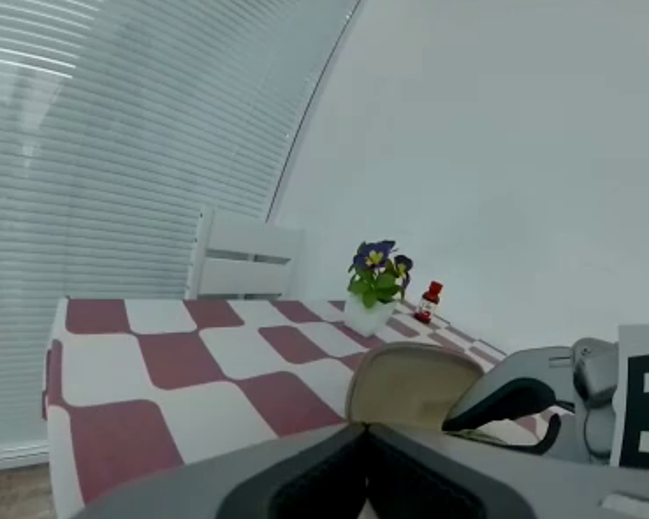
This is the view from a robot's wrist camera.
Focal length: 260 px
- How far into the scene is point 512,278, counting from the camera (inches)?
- 23.5 in
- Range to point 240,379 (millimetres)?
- 228 mm
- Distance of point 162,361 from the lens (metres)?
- 0.215 m
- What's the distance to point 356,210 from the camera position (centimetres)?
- 95.9 cm
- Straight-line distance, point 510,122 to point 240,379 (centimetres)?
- 90.0 cm
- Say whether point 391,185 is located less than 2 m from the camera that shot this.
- Yes
